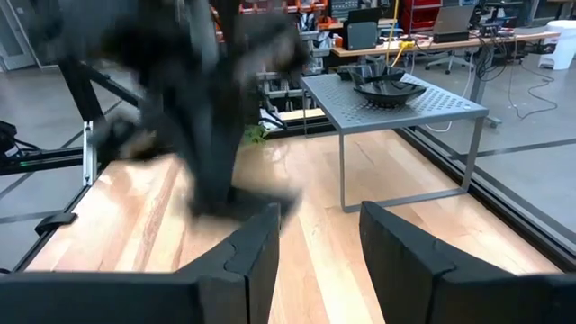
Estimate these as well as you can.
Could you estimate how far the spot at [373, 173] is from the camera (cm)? About 58.9 cm
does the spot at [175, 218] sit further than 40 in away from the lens No
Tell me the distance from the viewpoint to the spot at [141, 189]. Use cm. About 59.6 cm
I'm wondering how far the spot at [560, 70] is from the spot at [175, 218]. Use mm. About 5020 mm
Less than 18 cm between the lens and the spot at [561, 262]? No
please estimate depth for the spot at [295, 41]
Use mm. About 192 mm
